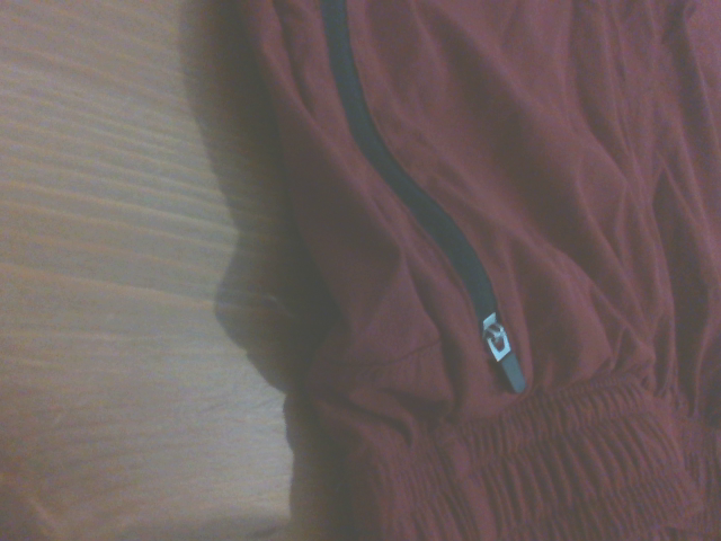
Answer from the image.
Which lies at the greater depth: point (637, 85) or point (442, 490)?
point (637, 85)
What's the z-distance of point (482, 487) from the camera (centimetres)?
around 17.5 centimetres
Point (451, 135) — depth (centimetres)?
around 19.4 centimetres
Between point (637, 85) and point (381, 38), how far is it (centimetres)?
around 14.4 centimetres
